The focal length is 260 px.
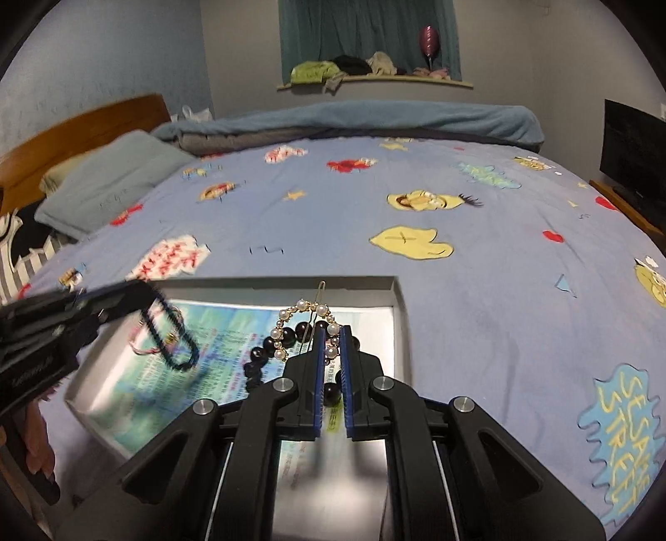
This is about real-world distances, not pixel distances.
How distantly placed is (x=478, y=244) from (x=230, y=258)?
12.71 inches

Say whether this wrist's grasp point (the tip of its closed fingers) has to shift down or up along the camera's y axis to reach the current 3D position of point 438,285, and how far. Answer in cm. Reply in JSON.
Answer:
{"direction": "up", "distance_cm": 2.4}

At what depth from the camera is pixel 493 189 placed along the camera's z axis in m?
0.409

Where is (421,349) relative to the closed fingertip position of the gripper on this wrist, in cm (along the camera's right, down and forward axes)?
(6.9, 2.2, 5.2)

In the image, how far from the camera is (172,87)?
1280 mm

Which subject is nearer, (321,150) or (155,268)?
(155,268)

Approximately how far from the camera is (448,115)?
0.776 meters

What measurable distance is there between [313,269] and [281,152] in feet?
2.213

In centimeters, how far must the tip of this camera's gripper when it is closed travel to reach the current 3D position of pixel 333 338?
0.3

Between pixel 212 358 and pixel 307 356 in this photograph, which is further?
pixel 212 358

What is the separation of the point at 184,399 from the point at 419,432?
0.195 m

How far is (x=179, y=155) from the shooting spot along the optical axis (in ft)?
3.095

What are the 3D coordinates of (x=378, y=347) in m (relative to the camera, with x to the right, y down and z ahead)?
(0.037, 0.058, 0.189)

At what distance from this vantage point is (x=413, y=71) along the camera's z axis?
5.876 ft

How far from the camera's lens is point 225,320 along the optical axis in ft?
0.776

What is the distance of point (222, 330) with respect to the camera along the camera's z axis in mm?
227

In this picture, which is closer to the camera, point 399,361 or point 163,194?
point 399,361

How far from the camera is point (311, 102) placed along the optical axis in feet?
5.913

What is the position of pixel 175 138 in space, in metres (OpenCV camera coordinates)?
(-0.781, -0.682, 1.001)

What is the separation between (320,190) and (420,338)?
14.79 inches

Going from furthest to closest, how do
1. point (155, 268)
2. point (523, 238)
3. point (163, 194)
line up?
1. point (163, 194)
2. point (155, 268)
3. point (523, 238)

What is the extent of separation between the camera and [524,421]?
11.2 centimetres

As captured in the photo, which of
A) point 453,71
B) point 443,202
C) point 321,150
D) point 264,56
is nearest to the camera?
point 443,202

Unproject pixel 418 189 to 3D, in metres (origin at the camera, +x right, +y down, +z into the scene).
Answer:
(0.164, -0.153, 0.433)

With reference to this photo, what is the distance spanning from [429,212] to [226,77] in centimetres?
237.5

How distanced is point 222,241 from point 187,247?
0.214 feet

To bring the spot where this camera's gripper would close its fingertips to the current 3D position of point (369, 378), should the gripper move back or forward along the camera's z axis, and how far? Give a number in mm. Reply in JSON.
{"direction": "back", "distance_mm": 44}
